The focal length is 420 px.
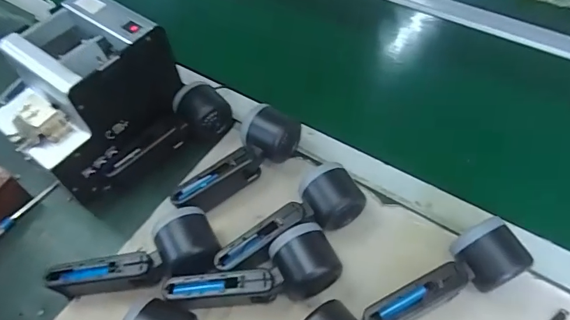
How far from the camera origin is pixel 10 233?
49.2 centimetres

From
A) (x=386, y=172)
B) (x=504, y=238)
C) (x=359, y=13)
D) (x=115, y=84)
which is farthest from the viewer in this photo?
(x=359, y=13)

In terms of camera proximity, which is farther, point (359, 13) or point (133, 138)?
point (359, 13)

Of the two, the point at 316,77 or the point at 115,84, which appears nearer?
the point at 115,84

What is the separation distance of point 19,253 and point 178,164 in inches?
7.83

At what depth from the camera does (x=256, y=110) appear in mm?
488

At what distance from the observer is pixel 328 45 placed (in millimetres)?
802

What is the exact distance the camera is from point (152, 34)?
448 millimetres

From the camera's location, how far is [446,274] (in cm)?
38.1

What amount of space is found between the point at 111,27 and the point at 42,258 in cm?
26.2

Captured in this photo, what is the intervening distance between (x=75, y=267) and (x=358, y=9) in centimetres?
61.9

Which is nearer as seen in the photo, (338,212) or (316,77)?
(338,212)

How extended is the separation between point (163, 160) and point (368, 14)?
1.531ft

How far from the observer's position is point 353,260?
1.486 ft

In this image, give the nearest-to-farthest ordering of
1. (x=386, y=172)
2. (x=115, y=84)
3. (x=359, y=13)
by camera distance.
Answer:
(x=115, y=84)
(x=386, y=172)
(x=359, y=13)

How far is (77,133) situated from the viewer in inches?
17.89

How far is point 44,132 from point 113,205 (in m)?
0.114

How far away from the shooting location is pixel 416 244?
44.4 cm

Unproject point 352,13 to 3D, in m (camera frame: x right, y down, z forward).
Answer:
(0.124, -0.268, 0.772)

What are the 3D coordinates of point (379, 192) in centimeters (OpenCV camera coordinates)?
(10.7, 3.7, 48.0)

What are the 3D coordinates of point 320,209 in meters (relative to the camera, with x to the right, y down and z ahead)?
(0.036, 0.050, 0.427)

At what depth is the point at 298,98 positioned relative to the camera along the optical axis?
33.00 inches

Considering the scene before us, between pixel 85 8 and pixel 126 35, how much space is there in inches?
3.01
